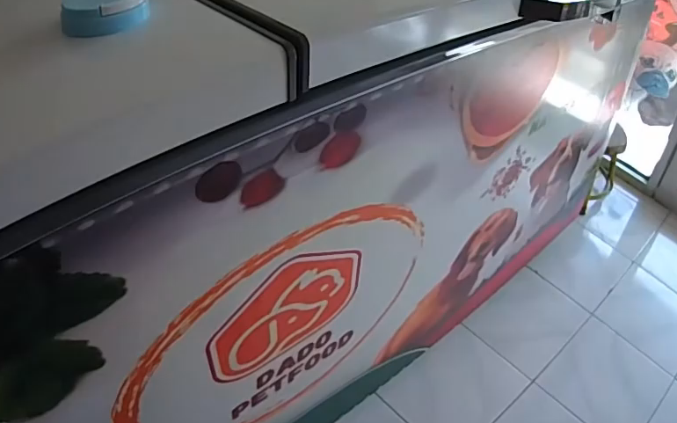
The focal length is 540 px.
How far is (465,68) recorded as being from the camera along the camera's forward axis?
2.096ft

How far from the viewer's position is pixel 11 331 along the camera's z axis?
14.96 inches

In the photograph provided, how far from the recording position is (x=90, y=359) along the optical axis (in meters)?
0.467

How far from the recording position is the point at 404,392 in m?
1.100

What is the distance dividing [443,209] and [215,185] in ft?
1.435

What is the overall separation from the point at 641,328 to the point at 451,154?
97.4 centimetres

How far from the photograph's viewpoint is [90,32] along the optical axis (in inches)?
17.35

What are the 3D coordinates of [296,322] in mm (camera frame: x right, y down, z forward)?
(-55, 144, 692)

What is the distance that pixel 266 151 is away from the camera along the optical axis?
48.3 cm

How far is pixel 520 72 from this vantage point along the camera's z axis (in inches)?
29.63

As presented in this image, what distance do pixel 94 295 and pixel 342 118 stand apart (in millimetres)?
290

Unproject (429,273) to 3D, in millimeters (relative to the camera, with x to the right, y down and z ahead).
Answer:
(153, 103, 899)

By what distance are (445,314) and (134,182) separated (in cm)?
83.2

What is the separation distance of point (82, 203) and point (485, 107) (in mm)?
554

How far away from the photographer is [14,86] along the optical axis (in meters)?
0.362

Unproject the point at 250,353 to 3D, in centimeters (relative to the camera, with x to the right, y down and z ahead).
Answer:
(-11.1, 17.8, 65.6)

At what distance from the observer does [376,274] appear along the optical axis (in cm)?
76.9

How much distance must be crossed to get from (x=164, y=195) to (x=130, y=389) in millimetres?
245
